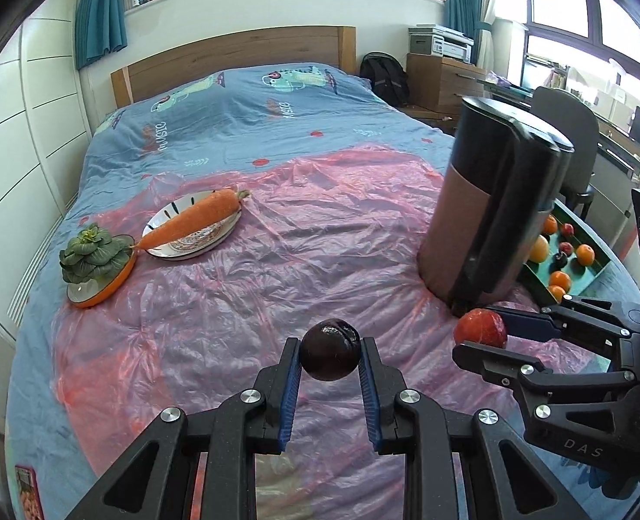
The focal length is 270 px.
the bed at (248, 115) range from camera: 92.0 cm
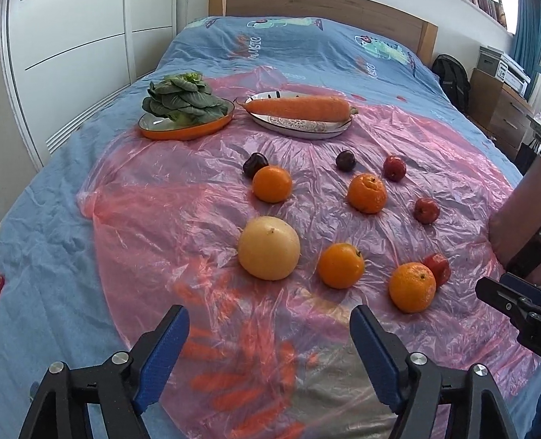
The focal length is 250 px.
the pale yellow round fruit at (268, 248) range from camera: 18.1 cm
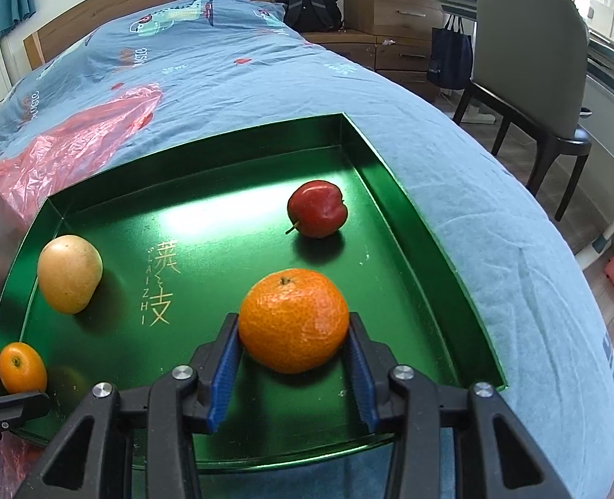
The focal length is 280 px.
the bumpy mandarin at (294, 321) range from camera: 9.5 cm
